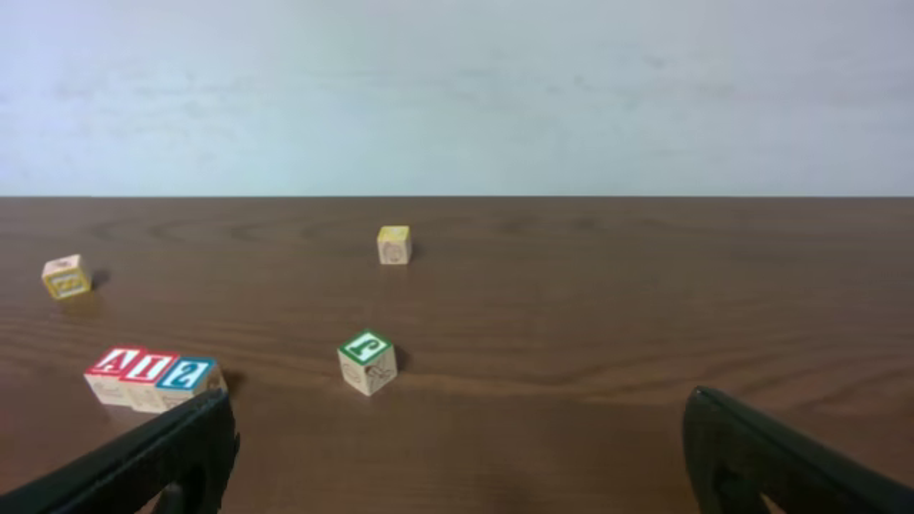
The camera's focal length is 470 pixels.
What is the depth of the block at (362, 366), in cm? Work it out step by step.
Physical size ≈ 4.2 cm
Opposite edges: (345, 377), (394, 347)
Size in the image = √((394 − 345)² + (377 − 347)²) = 57 px
Distance from the camera = focal length × physical size ÷ size in the image = 470 × 4.2 ÷ 57 = 34.6 cm
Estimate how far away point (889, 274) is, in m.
0.431
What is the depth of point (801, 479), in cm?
6.2
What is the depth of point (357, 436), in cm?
30.6
